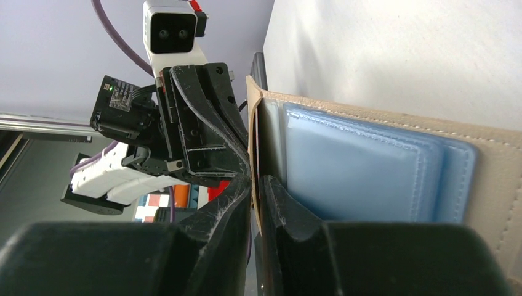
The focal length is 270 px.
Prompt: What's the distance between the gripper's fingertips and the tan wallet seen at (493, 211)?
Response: About 0.102m.

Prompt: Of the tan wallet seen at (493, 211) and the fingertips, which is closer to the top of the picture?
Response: The fingertips.

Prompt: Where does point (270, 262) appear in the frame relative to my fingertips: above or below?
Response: Below.

